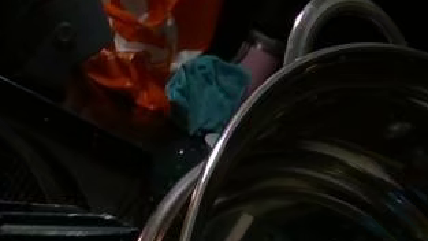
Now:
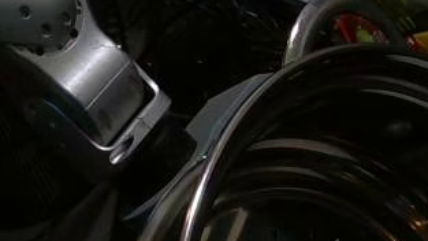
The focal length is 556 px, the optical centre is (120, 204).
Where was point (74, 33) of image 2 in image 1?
moved
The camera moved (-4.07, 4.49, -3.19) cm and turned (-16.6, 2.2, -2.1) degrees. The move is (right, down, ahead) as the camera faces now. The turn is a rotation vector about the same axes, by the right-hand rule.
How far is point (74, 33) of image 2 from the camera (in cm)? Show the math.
Same point in image 1: it moved, so can't triangulate
Estimated depth ≈ 27.1 cm
